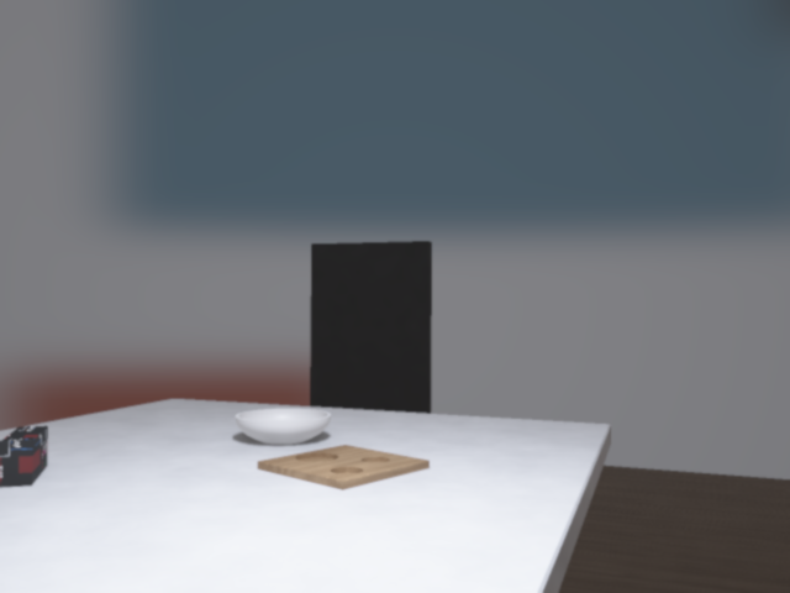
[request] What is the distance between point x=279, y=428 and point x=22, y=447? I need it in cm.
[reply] 27
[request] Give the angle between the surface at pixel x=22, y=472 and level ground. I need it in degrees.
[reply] 90
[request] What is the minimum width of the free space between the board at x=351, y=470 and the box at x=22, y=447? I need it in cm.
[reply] 20
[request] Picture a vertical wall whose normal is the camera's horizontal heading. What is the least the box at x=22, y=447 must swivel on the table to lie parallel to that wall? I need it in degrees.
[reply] 73
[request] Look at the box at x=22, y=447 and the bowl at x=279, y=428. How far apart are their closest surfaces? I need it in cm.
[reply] 20
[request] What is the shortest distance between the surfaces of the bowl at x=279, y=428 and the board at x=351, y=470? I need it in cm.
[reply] 5
